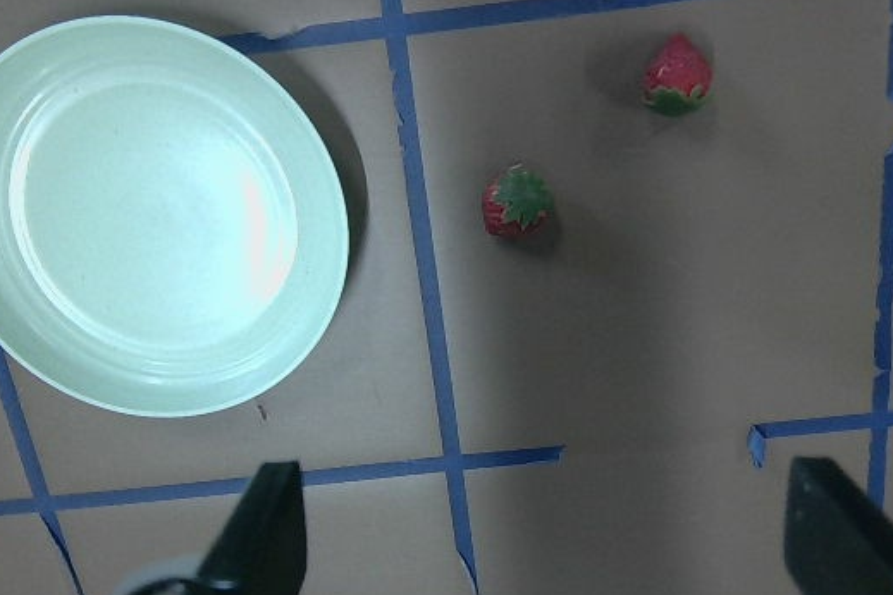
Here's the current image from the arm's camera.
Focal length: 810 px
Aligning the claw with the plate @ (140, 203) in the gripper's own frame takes 18.8 centimeters to the left and 2.8 centimeters up.
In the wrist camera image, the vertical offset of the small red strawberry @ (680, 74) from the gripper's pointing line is 8.9 centimeters up.
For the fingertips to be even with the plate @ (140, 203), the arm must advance 24.7 centimeters.
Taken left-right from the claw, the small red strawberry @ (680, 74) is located 7.0 centimeters to the right.
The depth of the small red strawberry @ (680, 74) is 35.7 centimeters.
